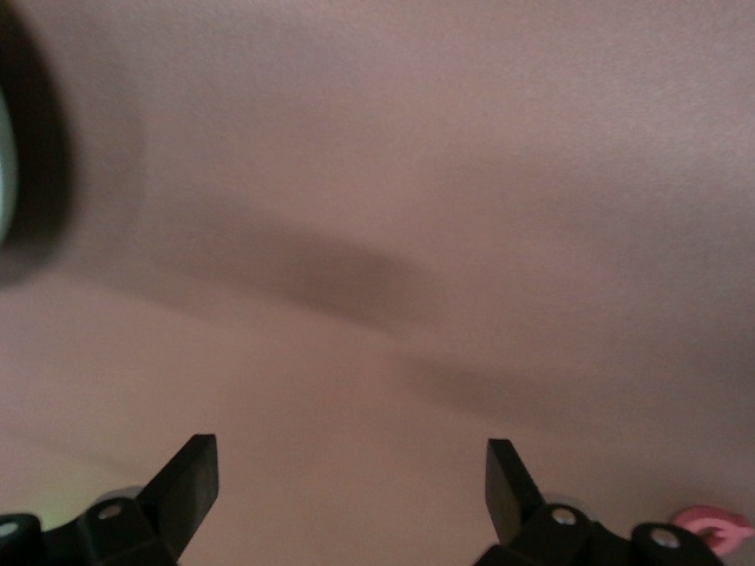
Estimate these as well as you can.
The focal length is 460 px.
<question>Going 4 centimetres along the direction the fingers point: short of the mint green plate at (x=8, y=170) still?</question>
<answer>yes</answer>
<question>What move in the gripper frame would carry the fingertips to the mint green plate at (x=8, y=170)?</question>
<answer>left 15.8 centimetres, up 11.2 centimetres and forward 5.1 centimetres</answer>
